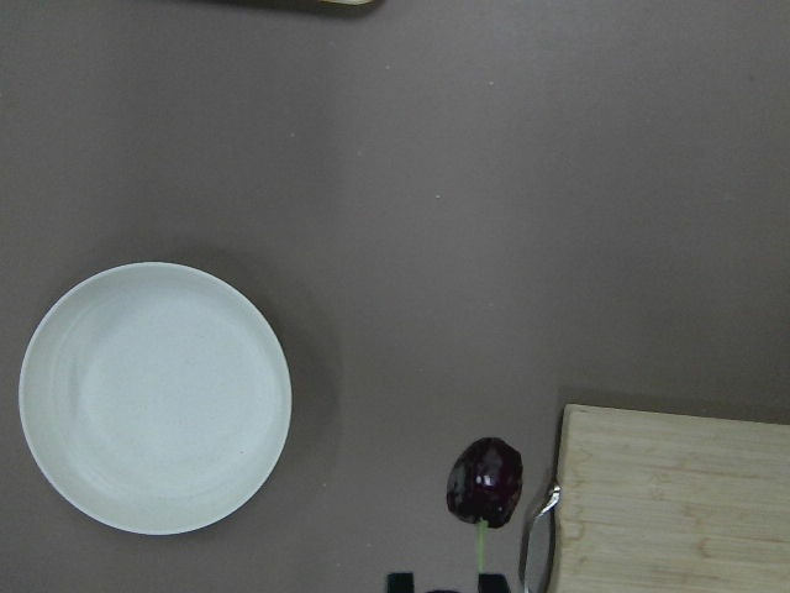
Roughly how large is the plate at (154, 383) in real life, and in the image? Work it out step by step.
Real span: about 20.2 cm
Edges: (155, 262), (155, 534)
Apparent span = 534 - 262 = 272 px
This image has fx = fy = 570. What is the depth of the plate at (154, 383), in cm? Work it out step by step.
Distance = focal length * real span / apparent span = 570 * 20.2 / 272 = 42.3 cm
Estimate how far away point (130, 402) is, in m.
0.44
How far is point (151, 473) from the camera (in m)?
0.44
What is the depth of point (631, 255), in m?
0.44
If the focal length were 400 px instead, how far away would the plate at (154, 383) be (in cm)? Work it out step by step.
Distance = focal length * real span / apparent span = 400 * 20.2 / 272 = 29.7 cm
